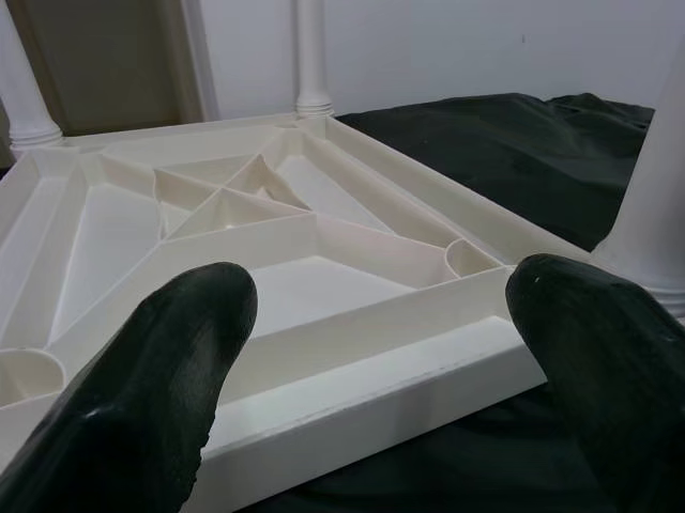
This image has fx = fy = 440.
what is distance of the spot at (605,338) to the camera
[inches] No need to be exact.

roughly 3 inches

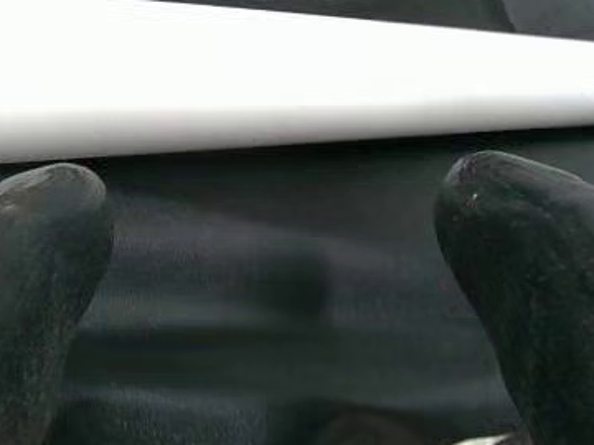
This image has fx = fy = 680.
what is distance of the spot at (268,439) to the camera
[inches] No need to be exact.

roughly 5 inches

